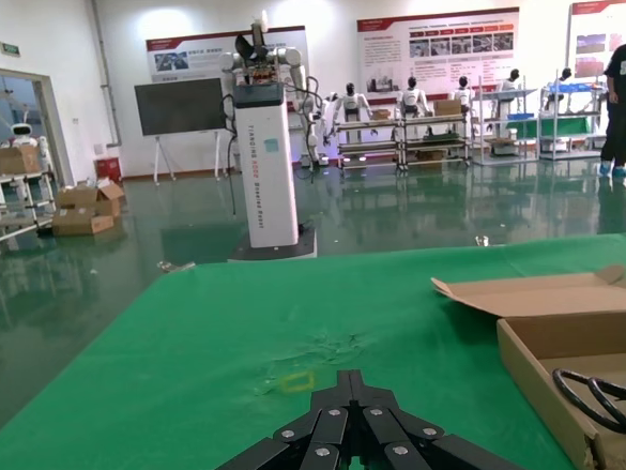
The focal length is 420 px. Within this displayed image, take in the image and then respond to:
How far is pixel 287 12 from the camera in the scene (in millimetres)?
6383

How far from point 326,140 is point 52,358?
447.8 centimetres

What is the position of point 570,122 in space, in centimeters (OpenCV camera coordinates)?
(348.3, -151.7, 553.9)

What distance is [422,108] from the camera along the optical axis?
5935 mm

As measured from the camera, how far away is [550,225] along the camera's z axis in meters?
3.355

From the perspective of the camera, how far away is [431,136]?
19.244 feet

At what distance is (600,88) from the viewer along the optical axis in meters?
5.438

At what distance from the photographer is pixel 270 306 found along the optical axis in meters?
0.704

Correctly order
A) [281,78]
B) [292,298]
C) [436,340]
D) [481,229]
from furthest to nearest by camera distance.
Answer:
[481,229], [281,78], [292,298], [436,340]

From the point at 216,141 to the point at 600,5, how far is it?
609.5 centimetres

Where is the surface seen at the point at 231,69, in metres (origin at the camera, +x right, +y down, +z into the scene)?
(-0.488, -0.997, 2.504)

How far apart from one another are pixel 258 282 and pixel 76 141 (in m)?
6.725

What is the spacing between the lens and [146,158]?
7.122 metres

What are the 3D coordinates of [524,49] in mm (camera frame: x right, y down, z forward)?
(3251, -2840, 6282)

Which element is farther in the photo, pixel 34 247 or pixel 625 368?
pixel 34 247

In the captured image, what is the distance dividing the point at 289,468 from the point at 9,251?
4884 millimetres

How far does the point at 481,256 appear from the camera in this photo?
835mm

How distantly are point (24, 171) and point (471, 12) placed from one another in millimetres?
6396

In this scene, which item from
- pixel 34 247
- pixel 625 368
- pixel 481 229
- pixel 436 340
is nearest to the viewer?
pixel 625 368

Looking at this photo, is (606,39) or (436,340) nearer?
(436,340)

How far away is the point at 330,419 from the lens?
142 millimetres

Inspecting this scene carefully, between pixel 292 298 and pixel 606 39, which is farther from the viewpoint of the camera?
pixel 606 39

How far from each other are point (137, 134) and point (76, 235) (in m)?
3.060
